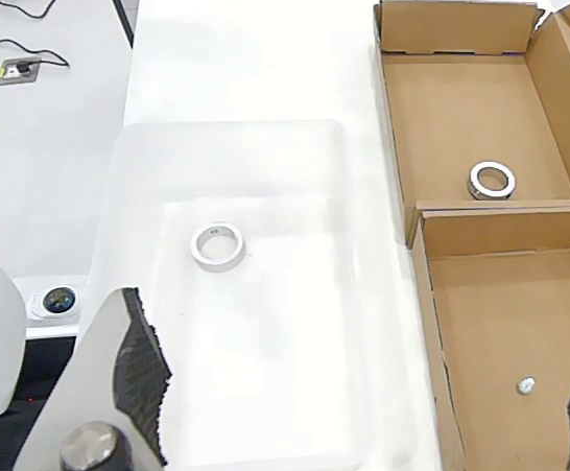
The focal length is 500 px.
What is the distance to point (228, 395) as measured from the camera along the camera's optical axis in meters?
0.436

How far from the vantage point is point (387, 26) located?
633 millimetres

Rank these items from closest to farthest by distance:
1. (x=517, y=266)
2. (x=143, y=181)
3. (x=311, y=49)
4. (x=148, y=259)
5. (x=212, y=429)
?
(x=212, y=429)
(x=517, y=266)
(x=148, y=259)
(x=143, y=181)
(x=311, y=49)

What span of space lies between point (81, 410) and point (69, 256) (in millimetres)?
1421

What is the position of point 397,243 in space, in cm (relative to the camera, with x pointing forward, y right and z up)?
(50.3, 10.7, -0.8)

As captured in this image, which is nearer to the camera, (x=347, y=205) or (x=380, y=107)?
(x=347, y=205)

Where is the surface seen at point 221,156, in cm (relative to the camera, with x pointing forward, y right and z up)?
(58.0, -6.9, 8.4)

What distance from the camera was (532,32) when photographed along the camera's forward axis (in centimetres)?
62.5

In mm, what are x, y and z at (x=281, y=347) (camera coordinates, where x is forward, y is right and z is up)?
(455, -6, -99)

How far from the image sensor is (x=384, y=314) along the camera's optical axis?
0.461m

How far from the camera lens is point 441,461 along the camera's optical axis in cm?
38.3

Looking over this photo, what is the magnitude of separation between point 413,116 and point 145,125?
0.967 ft

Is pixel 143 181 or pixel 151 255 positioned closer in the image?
pixel 151 255

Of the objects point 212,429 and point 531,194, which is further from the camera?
point 531,194

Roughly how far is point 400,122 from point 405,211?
0.139 meters

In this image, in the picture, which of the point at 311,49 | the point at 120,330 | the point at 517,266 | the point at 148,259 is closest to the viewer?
the point at 120,330

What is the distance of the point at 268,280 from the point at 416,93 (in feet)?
1.003

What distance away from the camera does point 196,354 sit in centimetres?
45.9

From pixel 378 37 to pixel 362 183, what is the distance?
0.215m

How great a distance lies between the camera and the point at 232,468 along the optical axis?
1.322 ft

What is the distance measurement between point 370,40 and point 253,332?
0.437m

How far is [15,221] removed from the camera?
59.36 inches

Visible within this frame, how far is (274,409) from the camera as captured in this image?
0.425 metres
